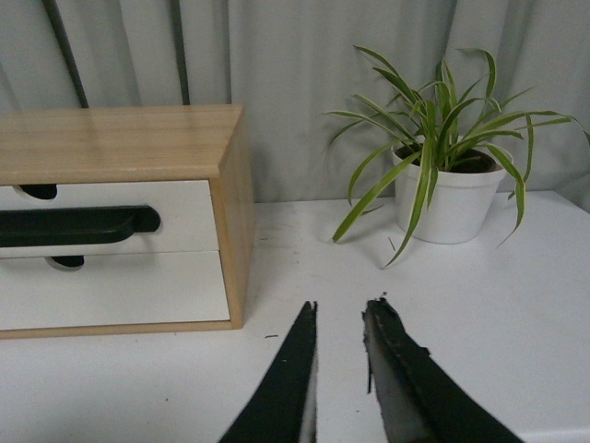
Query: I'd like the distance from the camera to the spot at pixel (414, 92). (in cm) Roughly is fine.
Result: 60 cm
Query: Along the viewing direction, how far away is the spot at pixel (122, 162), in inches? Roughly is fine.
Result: 14 in
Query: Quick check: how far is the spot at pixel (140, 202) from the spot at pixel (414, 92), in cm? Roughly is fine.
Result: 47 cm
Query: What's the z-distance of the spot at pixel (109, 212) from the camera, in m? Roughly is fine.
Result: 0.34 m
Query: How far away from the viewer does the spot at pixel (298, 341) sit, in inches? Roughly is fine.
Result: 3 in
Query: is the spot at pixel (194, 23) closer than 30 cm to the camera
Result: no
